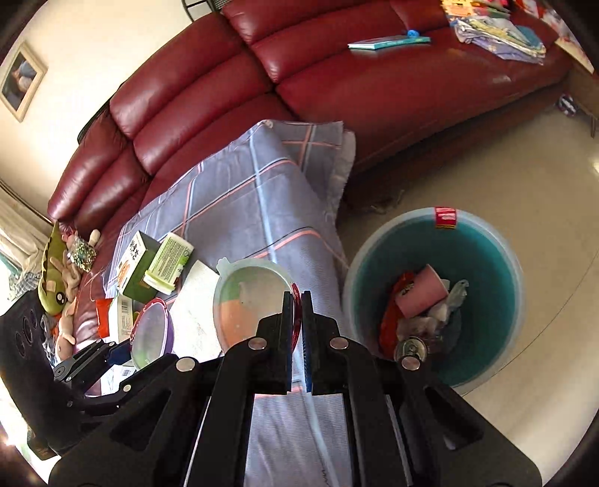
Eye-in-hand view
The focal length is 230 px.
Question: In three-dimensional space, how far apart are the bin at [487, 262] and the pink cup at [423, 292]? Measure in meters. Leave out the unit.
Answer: 0.124

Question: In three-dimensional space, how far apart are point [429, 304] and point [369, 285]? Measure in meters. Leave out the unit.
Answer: 0.122

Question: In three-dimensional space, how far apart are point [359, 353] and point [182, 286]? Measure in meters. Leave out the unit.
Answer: 0.325

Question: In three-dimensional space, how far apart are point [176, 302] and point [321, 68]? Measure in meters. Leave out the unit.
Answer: 0.869

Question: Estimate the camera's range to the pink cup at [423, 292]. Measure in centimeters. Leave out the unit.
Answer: 33.5

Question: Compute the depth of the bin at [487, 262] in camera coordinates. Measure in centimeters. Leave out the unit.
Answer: 23.7

